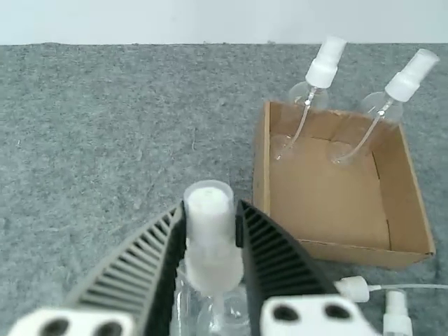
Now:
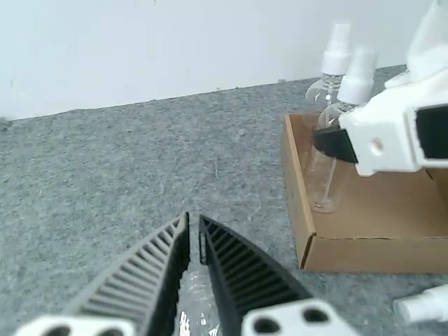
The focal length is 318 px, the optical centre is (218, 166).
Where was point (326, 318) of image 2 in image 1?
on the gripper
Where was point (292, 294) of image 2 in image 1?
on the gripper
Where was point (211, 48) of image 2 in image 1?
out of view
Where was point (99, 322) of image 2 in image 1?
on the gripper
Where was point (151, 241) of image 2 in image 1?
on the gripper
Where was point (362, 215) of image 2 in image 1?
[311, 204]
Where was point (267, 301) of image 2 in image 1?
on the gripper
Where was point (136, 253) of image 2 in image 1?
on the gripper
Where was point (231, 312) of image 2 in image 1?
on the gripper
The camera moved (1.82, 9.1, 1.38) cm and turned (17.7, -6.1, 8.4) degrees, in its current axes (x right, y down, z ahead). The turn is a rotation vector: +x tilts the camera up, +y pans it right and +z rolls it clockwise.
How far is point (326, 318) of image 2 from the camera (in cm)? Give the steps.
In image 1: it moves with the camera, so can't triangulate
Depth ≈ 7.7 cm
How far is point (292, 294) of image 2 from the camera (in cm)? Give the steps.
In image 1: it moves with the camera, so can't triangulate
Depth ≈ 8.7 cm
